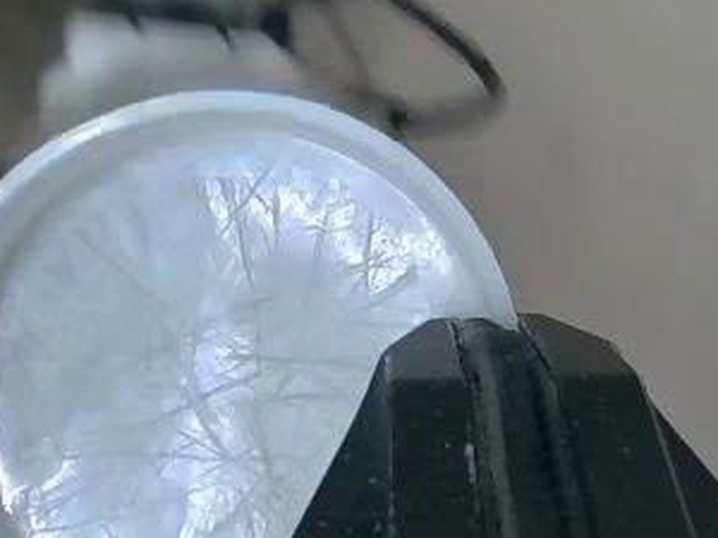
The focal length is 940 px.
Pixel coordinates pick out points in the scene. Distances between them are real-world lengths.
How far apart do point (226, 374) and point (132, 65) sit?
13.8cm

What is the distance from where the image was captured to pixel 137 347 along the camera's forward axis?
10.8 cm

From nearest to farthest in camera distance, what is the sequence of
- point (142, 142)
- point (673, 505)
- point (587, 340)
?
point (673, 505) < point (587, 340) < point (142, 142)

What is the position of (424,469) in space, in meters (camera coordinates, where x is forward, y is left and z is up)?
(0.066, -0.005, -0.014)

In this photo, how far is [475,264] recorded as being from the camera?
10.2 centimetres

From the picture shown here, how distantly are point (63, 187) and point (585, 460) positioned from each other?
0.068 meters

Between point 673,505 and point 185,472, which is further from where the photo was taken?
point 185,472

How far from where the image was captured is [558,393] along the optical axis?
0.071m

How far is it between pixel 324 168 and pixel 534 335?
35mm

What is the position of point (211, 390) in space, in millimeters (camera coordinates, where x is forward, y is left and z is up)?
(108, 17, -14)

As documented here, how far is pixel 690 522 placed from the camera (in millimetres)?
63

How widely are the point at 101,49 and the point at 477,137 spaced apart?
157 millimetres

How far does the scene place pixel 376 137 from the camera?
10.6 centimetres

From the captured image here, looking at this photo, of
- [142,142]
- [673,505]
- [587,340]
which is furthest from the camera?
[142,142]

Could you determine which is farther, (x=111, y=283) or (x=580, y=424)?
(x=111, y=283)

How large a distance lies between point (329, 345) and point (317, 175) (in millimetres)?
19

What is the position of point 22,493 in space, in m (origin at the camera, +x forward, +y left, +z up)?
(0.106, 0.037, -0.025)

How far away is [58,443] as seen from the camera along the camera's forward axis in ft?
0.351

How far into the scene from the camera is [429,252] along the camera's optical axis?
104 mm

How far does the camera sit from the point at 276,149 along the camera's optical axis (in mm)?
107

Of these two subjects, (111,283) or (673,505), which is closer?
(673,505)

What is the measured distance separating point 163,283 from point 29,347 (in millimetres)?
16

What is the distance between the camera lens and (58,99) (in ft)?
0.752
